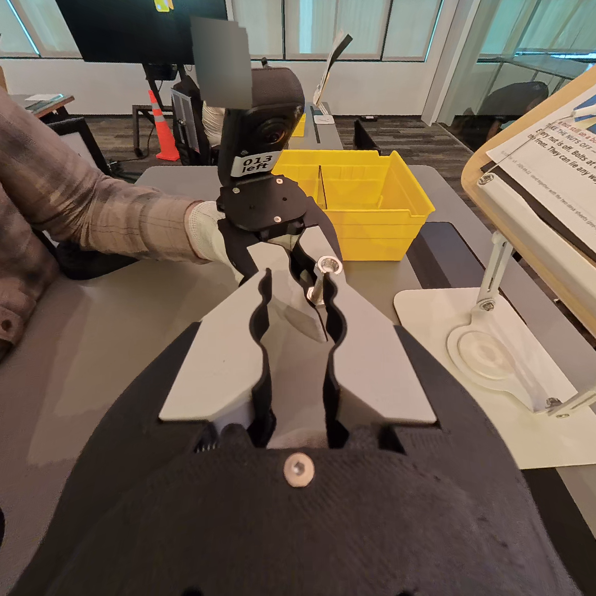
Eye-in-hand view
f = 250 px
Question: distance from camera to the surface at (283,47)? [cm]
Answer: 381.8 cm

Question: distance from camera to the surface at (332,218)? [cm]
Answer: 34.8 cm

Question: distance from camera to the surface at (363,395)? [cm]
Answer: 6.8 cm

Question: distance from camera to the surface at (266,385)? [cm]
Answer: 7.4 cm

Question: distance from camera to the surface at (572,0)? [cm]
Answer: 334.2 cm

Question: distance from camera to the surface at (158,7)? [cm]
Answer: 248.7 cm

